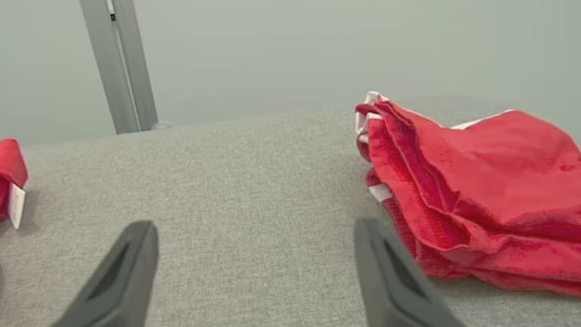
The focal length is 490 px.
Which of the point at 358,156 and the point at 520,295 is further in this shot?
the point at 358,156

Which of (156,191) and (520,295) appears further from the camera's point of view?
(156,191)

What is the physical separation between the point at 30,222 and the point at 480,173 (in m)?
0.294

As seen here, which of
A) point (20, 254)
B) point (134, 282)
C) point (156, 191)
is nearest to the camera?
point (134, 282)

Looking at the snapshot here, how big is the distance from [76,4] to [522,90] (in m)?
0.747

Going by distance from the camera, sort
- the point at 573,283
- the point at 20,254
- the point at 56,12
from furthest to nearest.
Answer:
the point at 56,12 > the point at 20,254 > the point at 573,283

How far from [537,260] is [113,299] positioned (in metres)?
0.235

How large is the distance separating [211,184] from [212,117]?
48.5 centimetres

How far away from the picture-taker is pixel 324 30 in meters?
0.800

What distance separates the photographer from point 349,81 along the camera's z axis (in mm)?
848

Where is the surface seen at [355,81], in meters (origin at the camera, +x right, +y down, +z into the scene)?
(0.105, -0.135, 0.850)

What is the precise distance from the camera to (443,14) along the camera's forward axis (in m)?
0.820

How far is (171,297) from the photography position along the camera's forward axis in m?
0.264

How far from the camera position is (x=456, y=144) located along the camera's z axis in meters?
0.309

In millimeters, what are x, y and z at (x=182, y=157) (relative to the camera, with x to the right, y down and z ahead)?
(-92, -4, 416)

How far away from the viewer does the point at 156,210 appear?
1.110 feet

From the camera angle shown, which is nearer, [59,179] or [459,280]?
[459,280]

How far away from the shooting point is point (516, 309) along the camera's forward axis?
0.257 meters

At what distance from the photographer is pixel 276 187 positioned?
0.363 metres

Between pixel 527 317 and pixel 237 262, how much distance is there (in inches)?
6.05

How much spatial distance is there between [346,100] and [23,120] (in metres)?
0.536

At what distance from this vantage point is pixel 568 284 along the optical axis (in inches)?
10.30

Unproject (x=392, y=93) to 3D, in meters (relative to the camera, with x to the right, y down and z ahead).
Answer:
(0.169, -0.116, 0.869)
